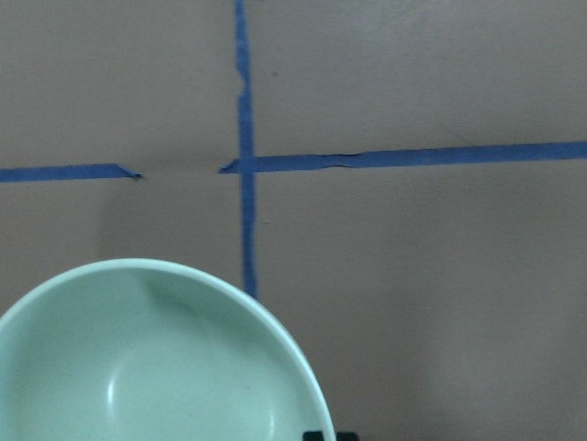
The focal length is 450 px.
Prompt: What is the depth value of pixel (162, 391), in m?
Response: 0.193 m.

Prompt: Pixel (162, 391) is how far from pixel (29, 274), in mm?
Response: 181 mm.

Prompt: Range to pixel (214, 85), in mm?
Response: 295 mm.

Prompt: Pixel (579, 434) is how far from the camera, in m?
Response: 0.263 m.

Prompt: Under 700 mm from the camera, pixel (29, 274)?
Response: Yes.

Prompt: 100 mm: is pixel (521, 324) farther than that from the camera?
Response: Yes.

